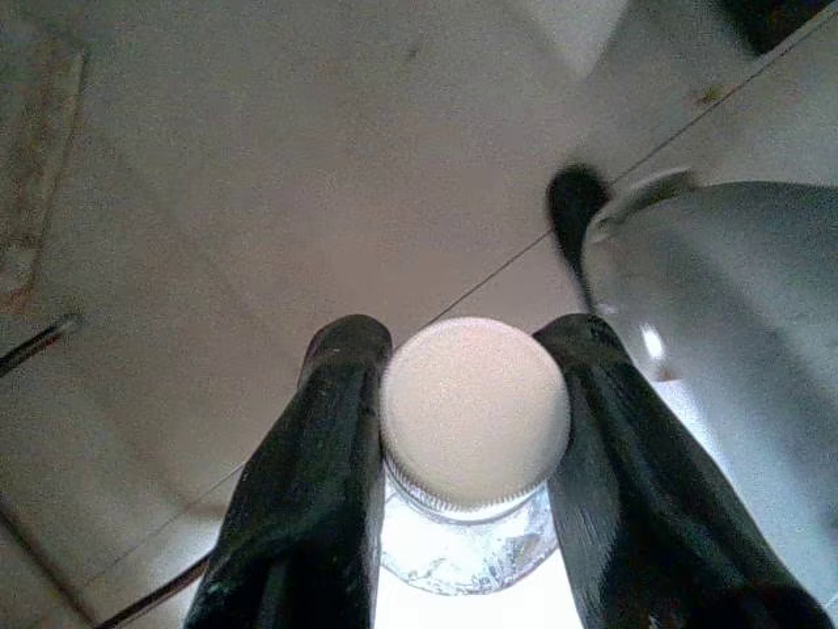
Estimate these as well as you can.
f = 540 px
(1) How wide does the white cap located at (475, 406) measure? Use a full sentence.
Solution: In reality, the white cap located at (475, 406) is 2.6 cm wide.
